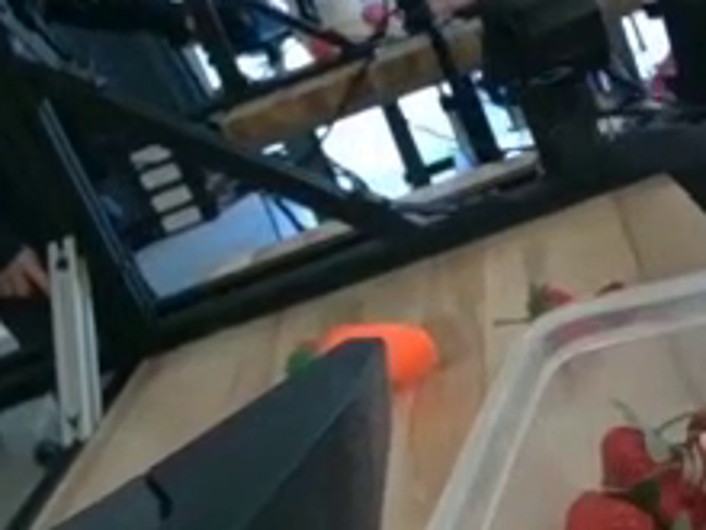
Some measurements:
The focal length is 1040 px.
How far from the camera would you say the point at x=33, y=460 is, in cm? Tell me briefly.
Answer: I'd estimate 73.5 cm.
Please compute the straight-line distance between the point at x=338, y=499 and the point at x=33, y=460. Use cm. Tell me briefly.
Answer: roughly 68.6 cm
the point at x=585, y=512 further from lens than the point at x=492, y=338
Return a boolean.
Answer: False
